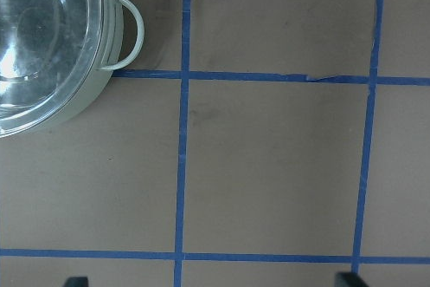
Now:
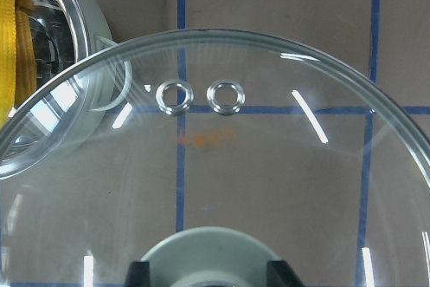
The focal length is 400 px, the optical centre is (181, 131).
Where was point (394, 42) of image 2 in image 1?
[399, 13]
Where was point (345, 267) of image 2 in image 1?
[343, 235]
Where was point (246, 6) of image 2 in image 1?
out of view
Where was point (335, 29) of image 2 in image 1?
out of view
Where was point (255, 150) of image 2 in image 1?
[258, 118]
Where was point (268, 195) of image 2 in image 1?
[270, 163]
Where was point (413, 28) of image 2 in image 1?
out of view
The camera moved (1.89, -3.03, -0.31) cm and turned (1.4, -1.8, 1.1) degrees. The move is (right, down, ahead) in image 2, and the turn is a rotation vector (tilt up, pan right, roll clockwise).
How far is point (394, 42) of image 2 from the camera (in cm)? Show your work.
Same point in image 1: (399, 13)
Lens distortion: small
With the camera's turn undone = (399, 13) rotated by (-1.4, 1.8, -1.1) degrees = (412, 17)
Disparity in y = 17 − 42 = -25 px
Pixels from centre = 17 − 131 = -114 px
Depth = (focal length × move down − pixels from centre × move ahead) / disparity = (400 × (-3.03) − (-114) × (-0.31)) / (-25) = (-1212 − 35.34) / (-25) = -1247.34 / (-25) = 49.9 cm
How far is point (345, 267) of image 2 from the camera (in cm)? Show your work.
Same point in image 1: (343, 235)
Lens distortion: small
With the camera's turn undone = (343, 235) rotated by (-1.4, 1.8, -1.1) degrees = (361, 244)
Disparity in y = 244 − 267 = -23 px
Pixels from centre = 244 − 131 = 113 px
Depth = (focal length × move down − pixels from centre × move ahead) / disparity = (400 × (-3.03) − 113 × (-0.31)) / (-23) = (-1212 − (-35.03)) / (-23) = -1176.97 / (-23) = 51.2 cm
